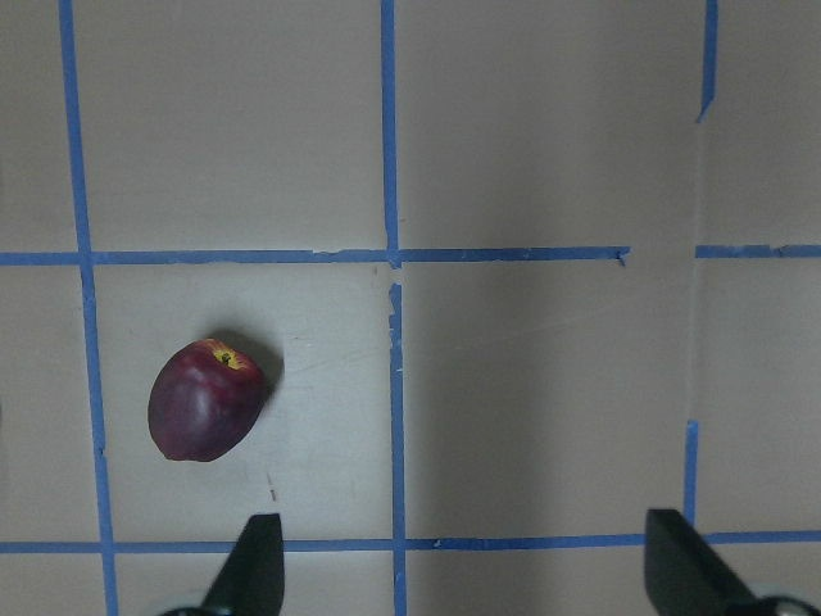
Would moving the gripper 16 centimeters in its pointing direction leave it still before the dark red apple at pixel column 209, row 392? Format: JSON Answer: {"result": true}
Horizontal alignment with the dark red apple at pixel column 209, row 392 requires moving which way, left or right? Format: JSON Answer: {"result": "left"}
